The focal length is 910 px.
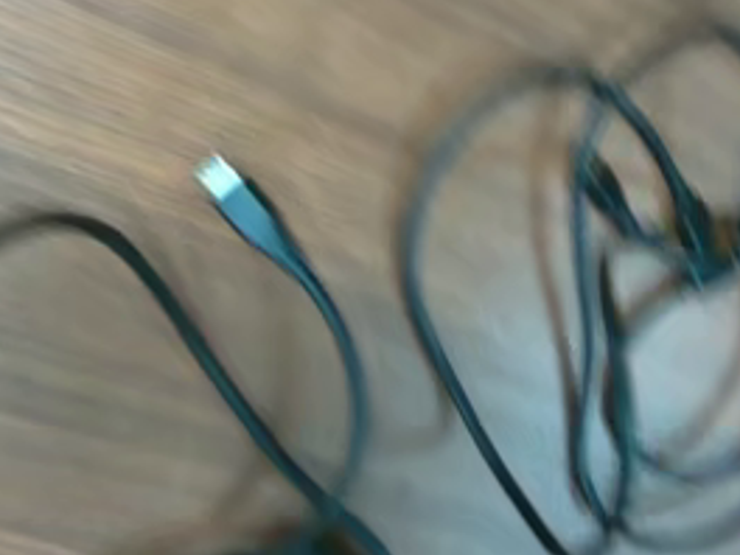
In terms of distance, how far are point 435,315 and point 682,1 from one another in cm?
16.2

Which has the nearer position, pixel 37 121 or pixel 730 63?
pixel 37 121

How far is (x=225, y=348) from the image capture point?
1.067 feet

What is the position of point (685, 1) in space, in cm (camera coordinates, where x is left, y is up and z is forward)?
(-12.8, 11.2, 35.8)

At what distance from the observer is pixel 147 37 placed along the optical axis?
29.4 cm

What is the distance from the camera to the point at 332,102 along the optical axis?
0.319 meters

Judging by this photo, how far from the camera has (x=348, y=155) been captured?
0.325m

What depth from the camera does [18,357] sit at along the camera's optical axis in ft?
0.993

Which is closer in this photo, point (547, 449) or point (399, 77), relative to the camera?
point (399, 77)

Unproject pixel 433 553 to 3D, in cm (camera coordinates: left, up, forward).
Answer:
(-2.6, -11.0, 37.2)

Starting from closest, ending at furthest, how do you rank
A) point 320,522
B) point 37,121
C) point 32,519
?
point 37,121
point 32,519
point 320,522

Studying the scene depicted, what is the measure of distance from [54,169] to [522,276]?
178 mm

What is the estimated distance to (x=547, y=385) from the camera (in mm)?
374

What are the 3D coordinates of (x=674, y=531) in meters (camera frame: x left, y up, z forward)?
(-0.137, -0.114, 0.413)

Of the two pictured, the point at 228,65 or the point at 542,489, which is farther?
the point at 542,489

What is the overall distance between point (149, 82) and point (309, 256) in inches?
3.23

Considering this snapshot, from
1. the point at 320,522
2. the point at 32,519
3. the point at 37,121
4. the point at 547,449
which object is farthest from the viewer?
the point at 547,449

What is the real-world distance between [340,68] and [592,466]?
0.200m

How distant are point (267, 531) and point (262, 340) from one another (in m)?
0.073

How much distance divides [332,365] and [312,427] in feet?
0.080

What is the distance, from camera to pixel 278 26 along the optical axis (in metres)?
0.307

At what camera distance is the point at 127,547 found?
32.9 cm

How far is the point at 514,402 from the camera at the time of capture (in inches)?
14.56
